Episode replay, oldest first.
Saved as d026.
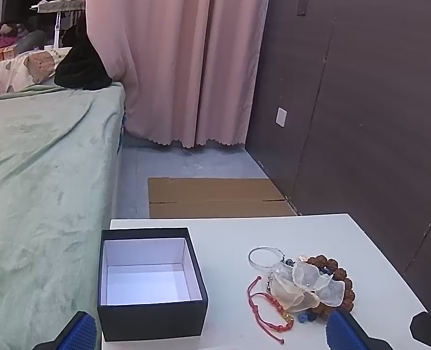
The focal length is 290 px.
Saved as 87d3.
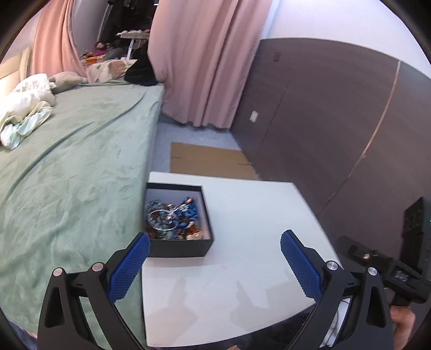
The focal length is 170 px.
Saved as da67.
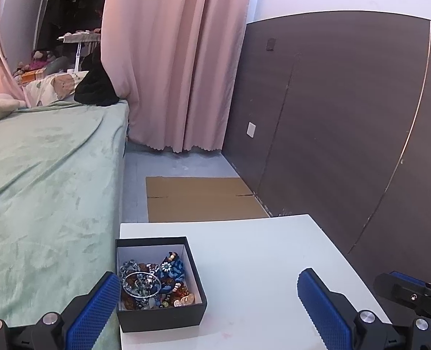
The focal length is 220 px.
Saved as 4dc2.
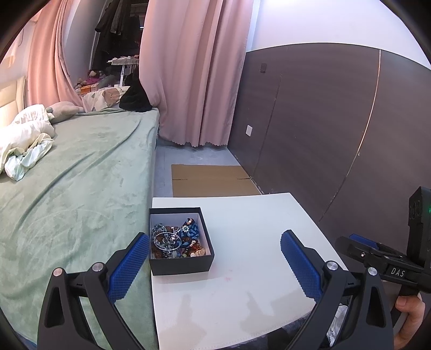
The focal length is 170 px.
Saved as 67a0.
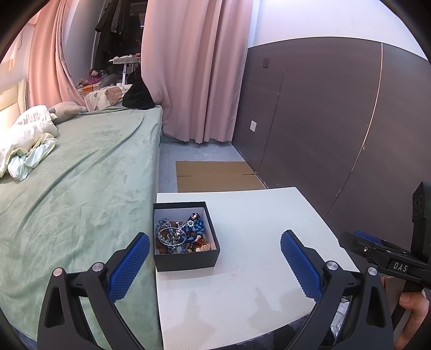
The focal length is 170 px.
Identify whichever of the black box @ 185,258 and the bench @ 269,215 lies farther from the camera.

The bench

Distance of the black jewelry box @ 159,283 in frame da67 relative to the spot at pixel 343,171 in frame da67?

About 810 mm

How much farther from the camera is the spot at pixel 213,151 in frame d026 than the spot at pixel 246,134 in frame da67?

363 mm

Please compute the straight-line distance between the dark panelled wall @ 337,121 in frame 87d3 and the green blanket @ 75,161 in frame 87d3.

About 1063 mm

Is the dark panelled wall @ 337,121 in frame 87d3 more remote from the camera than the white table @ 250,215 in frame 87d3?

Yes

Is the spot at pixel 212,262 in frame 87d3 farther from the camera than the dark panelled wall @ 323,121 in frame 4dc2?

No

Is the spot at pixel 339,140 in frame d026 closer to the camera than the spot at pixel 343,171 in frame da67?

No

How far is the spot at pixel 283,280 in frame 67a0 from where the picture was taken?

About 256 mm

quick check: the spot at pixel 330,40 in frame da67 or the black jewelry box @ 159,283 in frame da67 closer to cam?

The black jewelry box @ 159,283 in frame da67

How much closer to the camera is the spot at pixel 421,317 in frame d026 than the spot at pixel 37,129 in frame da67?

675 mm

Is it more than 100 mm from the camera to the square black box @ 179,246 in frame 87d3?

Yes

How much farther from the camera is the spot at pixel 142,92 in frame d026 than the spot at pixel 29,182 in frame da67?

1219 mm

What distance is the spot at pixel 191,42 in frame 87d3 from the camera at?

About 1086 mm

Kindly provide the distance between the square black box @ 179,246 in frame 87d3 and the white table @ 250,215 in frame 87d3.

About 197 mm

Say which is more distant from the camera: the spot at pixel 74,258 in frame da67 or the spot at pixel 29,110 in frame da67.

The spot at pixel 29,110 in frame da67

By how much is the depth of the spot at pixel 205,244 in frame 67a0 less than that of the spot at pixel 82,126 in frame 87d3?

162 mm

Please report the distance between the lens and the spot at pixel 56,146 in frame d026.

About 680 mm

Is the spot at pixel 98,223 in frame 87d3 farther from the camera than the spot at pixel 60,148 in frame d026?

No

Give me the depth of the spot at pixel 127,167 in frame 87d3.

About 374 mm

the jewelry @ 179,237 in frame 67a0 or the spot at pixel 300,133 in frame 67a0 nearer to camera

The jewelry @ 179,237 in frame 67a0

